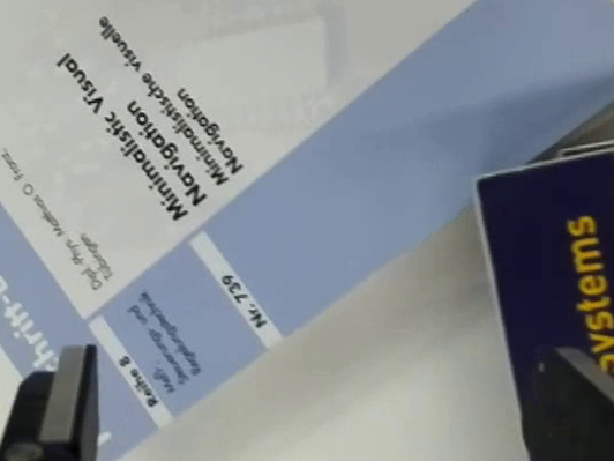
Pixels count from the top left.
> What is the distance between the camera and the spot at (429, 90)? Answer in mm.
Somewhere near 235 mm.
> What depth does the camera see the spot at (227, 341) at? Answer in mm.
Maybe 247 mm.
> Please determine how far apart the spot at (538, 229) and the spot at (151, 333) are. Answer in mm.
Around 118 mm.
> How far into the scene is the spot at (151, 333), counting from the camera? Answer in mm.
It's 251 mm away.
